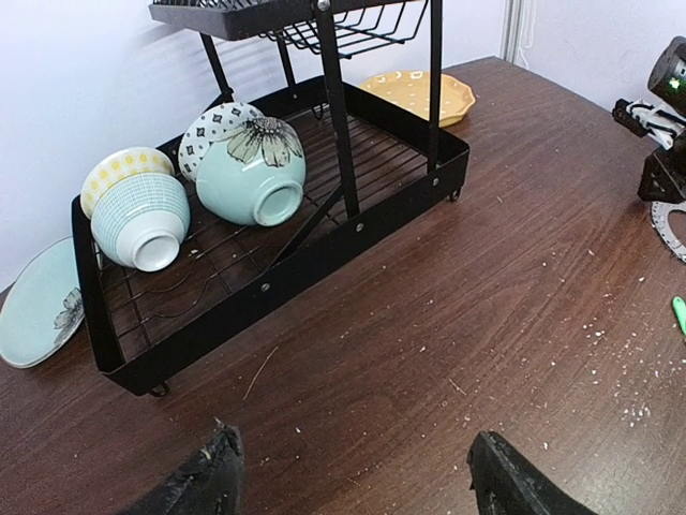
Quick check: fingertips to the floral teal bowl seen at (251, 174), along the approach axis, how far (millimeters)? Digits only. 242
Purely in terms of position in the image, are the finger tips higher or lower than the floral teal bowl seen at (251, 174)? lower
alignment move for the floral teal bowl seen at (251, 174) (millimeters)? left by 94 and up by 35
